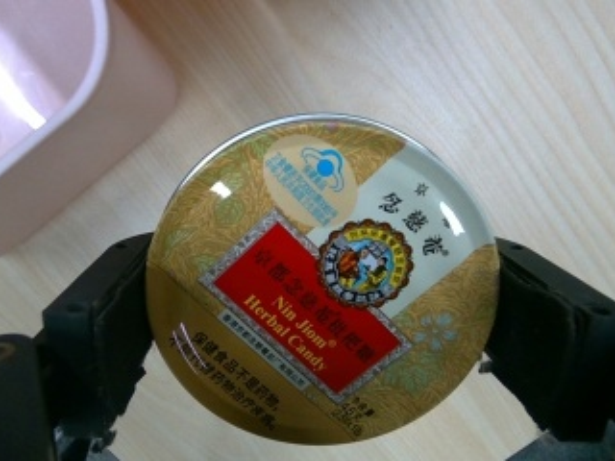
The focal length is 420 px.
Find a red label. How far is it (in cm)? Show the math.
Position in the image: (333, 335)
Edges: (245, 252), (366, 370)
Span in the image = √((366 − 245)² + (370 − 252)²) = 169 px
Physical span ≈ 3.1 cm
Depth = focal length × physical span / span in the image = 420 × 3.1 / 169 = 7.7 cm
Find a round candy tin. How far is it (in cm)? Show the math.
Position in the image: (323, 256)
Edges: (202, 401), (441, 162)
Span in the image = √((441 − 202)² + (401 − 162)²) = 338 px
Physical span ≈ 6.1 cm
Depth = focal length × physical span / span in the image = 420 × 6.1 / 338 = 7.6 cm
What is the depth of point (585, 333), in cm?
6.1
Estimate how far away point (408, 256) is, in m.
0.070
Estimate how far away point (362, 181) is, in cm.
6.7
